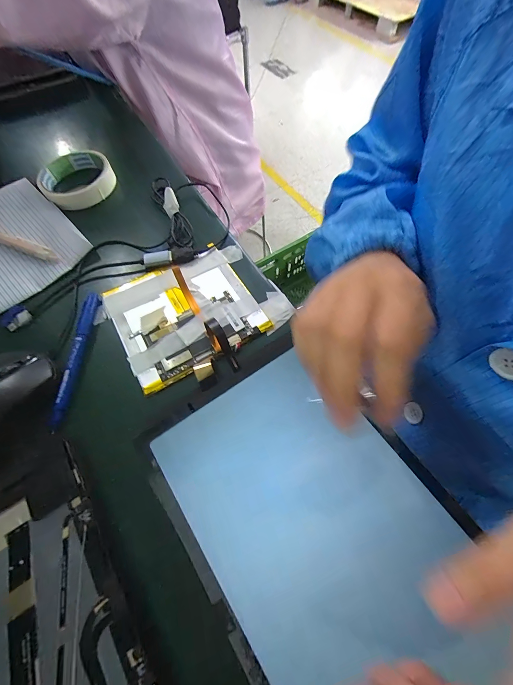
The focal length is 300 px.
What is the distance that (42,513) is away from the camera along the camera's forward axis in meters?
0.211

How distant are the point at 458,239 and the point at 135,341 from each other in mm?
265

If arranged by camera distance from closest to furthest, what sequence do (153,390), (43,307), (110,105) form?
(153,390)
(43,307)
(110,105)

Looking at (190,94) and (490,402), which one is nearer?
(490,402)

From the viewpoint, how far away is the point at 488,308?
0.179m

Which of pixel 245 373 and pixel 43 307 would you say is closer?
pixel 245 373

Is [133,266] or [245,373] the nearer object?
[245,373]

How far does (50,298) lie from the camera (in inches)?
12.23

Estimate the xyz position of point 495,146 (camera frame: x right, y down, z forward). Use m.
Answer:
(0.128, -0.105, 0.159)

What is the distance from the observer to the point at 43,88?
0.471 metres

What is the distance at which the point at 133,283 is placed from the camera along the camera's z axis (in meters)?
0.314

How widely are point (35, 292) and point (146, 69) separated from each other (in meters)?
0.457

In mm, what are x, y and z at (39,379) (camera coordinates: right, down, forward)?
(-185, 31, 253)

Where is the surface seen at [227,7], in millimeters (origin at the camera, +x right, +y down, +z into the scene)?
(-89, -1032, 905)

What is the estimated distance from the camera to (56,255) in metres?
0.328

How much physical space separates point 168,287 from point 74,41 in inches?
16.46

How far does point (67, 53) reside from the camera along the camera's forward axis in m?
0.433

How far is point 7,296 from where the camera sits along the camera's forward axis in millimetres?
309

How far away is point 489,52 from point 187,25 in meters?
0.587

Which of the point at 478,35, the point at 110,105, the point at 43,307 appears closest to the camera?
the point at 478,35

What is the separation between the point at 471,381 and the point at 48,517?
0.302 meters

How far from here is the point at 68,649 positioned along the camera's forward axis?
0.178 m

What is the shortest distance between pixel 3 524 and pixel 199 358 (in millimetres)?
178
